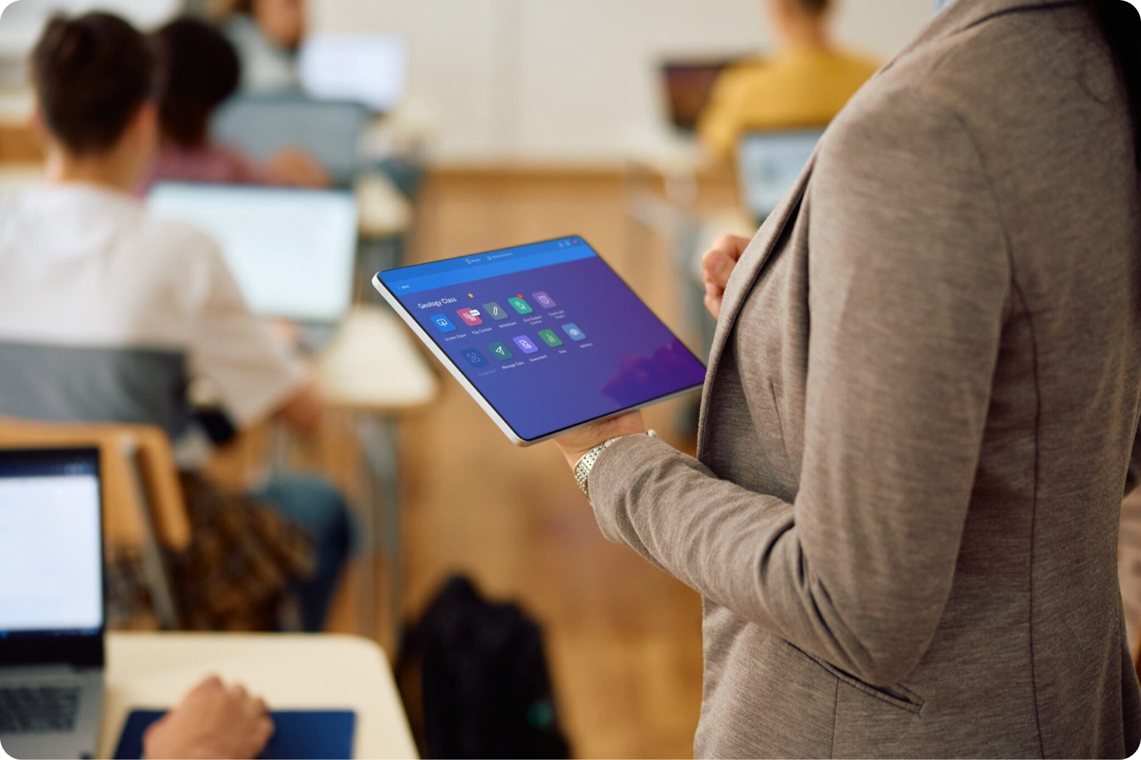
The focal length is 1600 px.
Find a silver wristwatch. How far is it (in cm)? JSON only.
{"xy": [592, 459], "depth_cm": 114.1}
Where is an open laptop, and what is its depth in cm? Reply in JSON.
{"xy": [275, 244], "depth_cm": 246.7}
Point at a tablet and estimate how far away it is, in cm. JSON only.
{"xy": [542, 336], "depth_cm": 117.9}
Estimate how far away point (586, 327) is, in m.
1.21
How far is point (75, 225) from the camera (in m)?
1.89
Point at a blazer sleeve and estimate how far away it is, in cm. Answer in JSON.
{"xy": [859, 411], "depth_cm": 96.1}
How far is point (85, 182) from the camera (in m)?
1.95
